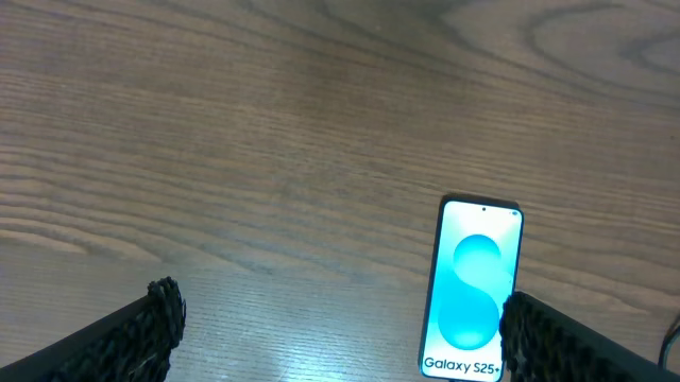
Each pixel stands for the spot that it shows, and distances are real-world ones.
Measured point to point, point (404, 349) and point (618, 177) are 26 cm apart.
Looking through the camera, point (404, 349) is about 31 cm away.
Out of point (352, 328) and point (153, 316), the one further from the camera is point (352, 328).
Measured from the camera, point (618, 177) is 32 cm away.
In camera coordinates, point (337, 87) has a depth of 30 cm.
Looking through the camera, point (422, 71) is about 31 cm away.
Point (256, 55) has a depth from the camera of 30 cm.
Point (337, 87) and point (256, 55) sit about 7 cm from each other.
